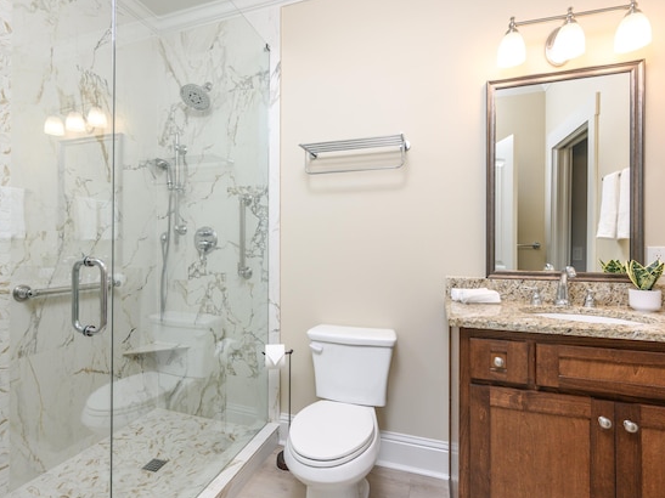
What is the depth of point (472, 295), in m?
1.594
